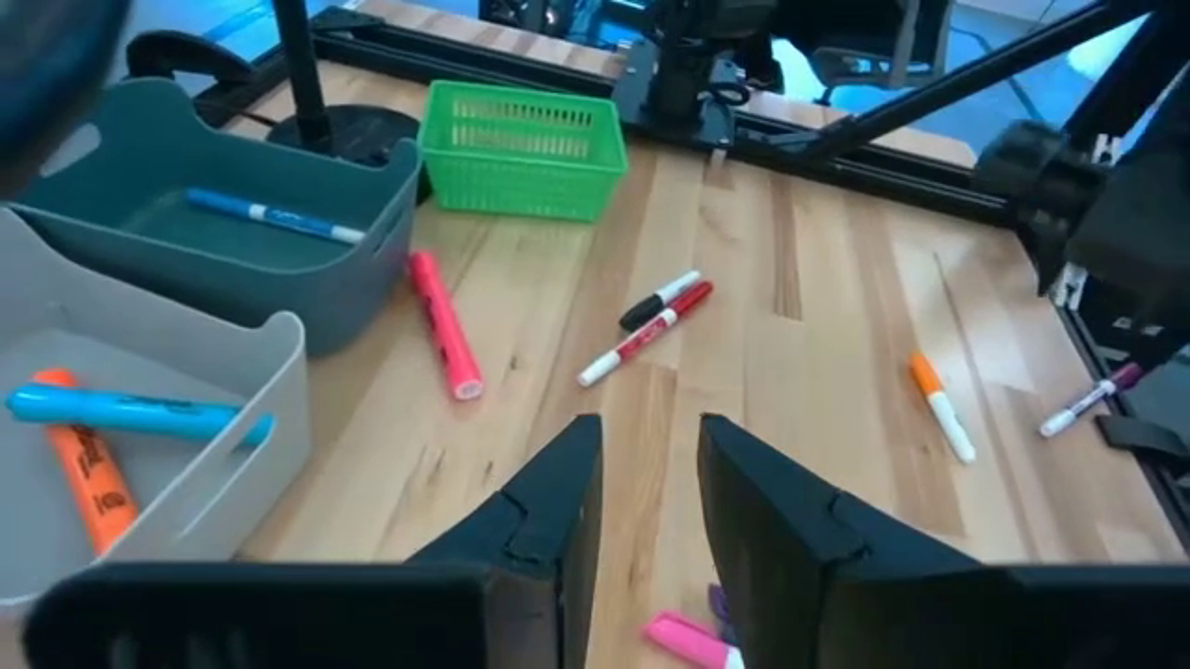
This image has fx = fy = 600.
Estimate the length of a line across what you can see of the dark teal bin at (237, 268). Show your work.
Real size ≈ 20.4 cm
Edge pixels: (54, 171), (404, 259)
Size in pixels = √((404 - 54)² + (259 - 171)²) = 361 px
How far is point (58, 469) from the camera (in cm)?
28.3
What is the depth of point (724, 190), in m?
0.56
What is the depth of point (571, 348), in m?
0.39
